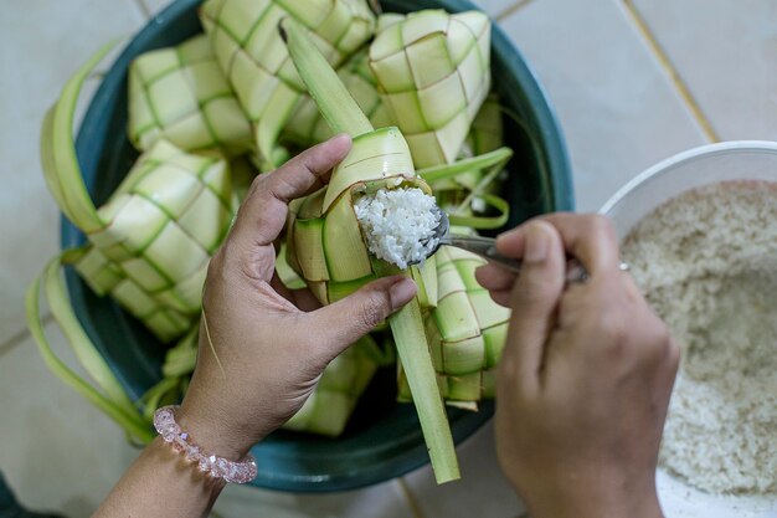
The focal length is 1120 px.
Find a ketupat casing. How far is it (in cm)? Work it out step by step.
Pixel: (344, 224)
Opposite edges: (296, 22), (441, 481)
Apparent span = √((441 − 296)² + (481 − 22)²) = 481 px
True span ≈ 28.1 cm
Distance from the camera = focal length × true span / apparent span = 1120 × 28.1 / 481 = 65.4 cm
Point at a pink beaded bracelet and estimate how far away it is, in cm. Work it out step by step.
Pixel: (197, 454)
Opposite edges: (154, 419), (250, 481)
Apparent span = √((250 − 154)² + (481 − 419)²) = 114 px
True span ≈ 6.8 cm
Distance from the camera = focal length × true span / apparent span = 1120 × 6.8 / 114 = 66.8 cm
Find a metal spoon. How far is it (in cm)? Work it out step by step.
Pixel: (493, 255)
Opposite edges: (433, 235), (627, 270)
Apparent span = √((627 − 433)² + (270 − 235)²) = 197 px
True span ≈ 10.9 cm
Distance from the camera = focal length × true span / apparent span = 1120 × 10.9 / 197 = 62.0 cm
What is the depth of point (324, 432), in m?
0.794
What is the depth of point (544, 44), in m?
0.856
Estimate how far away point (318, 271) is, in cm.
66.4
